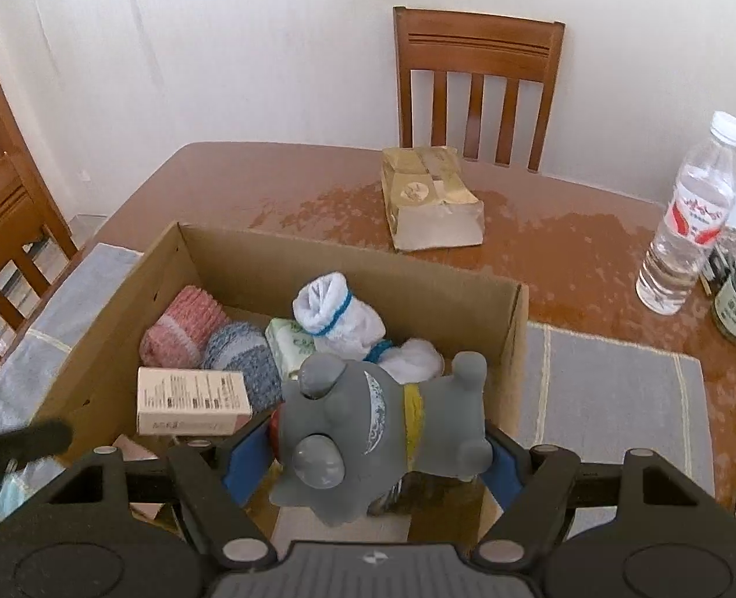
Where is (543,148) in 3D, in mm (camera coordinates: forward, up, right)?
(936, 366, 417)

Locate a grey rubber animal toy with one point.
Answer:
(384,426)

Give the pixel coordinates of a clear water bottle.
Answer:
(689, 217)

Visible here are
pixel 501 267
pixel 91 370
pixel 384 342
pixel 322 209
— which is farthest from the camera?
pixel 322 209

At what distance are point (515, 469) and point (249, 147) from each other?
2.109 ft

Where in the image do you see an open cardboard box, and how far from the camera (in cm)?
(512,345), 25.7 cm

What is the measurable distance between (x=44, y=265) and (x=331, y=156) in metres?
1.786

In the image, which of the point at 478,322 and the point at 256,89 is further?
the point at 256,89

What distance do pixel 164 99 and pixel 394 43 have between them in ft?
2.500

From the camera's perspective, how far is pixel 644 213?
0.491m

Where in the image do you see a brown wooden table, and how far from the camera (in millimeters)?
(273, 188), 545 millimeters

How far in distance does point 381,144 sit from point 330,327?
3.130 ft

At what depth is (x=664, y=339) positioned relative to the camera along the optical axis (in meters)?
0.357

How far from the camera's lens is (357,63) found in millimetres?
972

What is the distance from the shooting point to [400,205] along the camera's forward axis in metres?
0.416

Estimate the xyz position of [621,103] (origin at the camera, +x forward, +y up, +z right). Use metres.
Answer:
(0.836, 0.480, 0.602)

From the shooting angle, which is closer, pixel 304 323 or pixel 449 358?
pixel 304 323

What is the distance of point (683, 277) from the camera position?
0.333 metres

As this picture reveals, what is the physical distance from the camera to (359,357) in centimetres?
30.8

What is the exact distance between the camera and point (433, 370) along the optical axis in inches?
12.18

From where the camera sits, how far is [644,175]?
0.942 metres

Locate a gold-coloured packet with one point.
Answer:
(430, 196)
